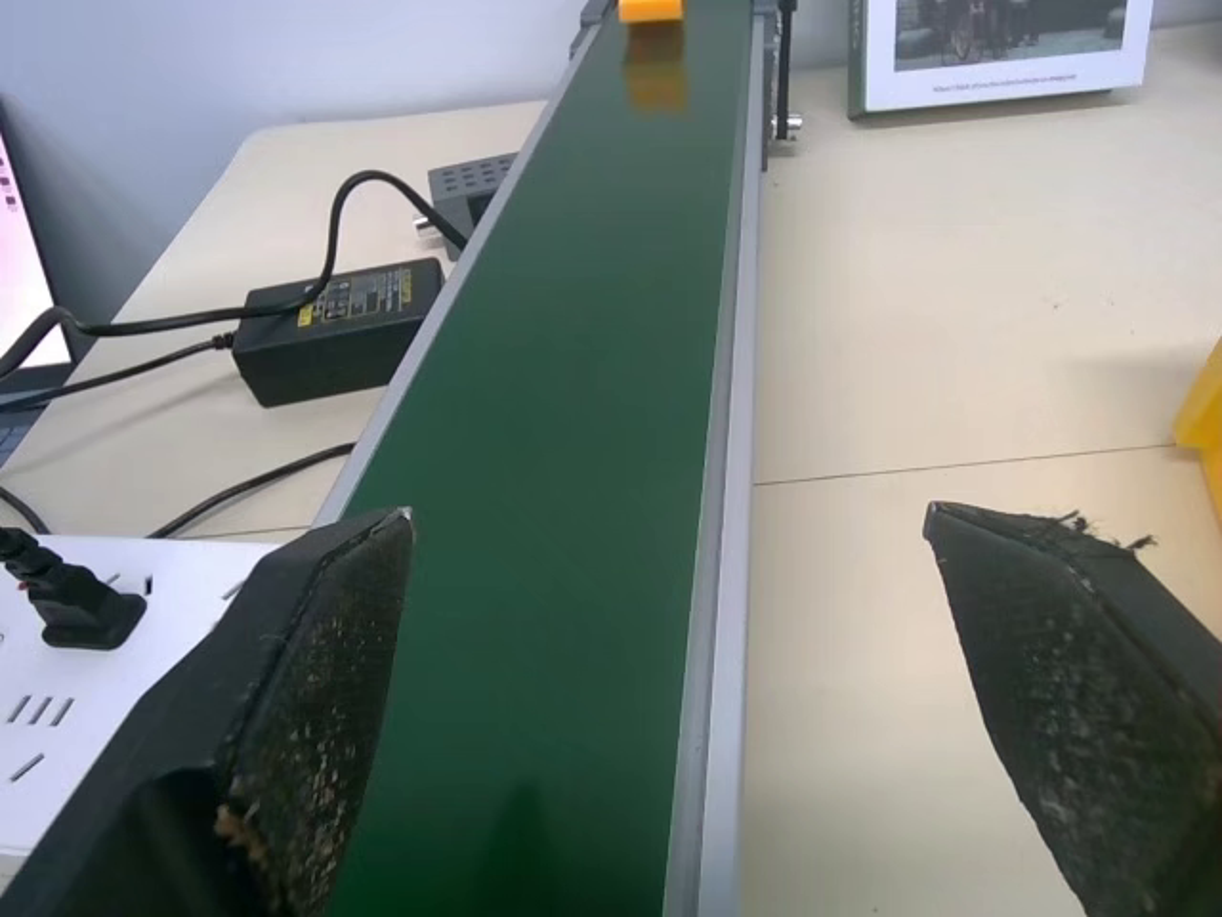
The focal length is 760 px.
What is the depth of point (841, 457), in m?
0.28
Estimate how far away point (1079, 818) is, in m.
0.07
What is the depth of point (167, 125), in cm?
60.9
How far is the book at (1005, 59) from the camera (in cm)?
44.7
